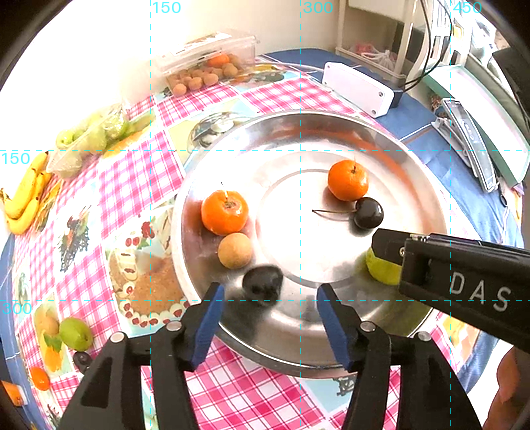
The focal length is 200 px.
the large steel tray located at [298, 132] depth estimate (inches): 8
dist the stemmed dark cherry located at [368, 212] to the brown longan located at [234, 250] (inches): 4
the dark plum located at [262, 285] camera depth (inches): 5
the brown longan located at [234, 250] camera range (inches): 6
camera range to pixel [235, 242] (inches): 6
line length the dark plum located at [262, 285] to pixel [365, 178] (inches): 5
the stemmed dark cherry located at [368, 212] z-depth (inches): 6
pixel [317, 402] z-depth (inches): 4
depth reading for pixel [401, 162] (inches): 6
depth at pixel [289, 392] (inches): 5
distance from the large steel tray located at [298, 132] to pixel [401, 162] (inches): 4
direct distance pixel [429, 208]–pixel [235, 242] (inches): 7
